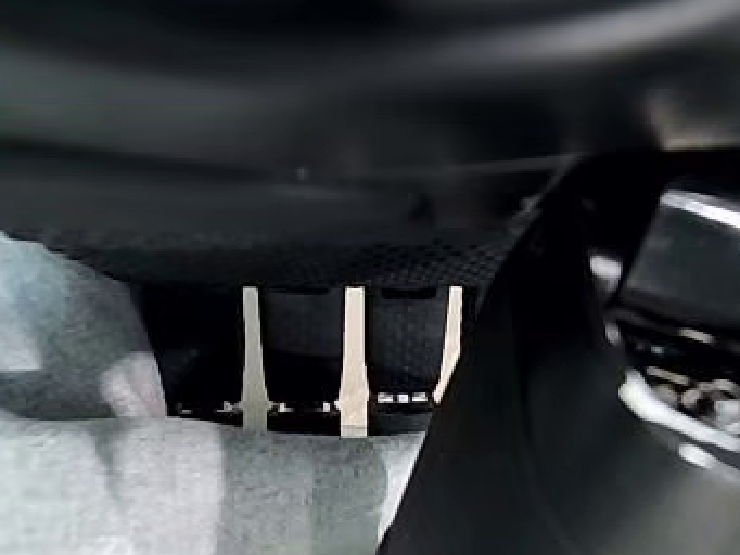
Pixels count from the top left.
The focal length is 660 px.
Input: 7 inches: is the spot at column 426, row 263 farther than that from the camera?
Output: no
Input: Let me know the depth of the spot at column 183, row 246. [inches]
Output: about 3.2 inches
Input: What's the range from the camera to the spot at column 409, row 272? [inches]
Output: about 3.4 inches
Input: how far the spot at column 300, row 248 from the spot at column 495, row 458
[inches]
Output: about 1.4 inches
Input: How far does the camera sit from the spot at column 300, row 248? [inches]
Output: about 3.3 inches
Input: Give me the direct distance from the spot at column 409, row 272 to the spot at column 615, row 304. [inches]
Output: about 1.1 inches
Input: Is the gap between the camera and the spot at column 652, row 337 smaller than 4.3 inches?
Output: yes
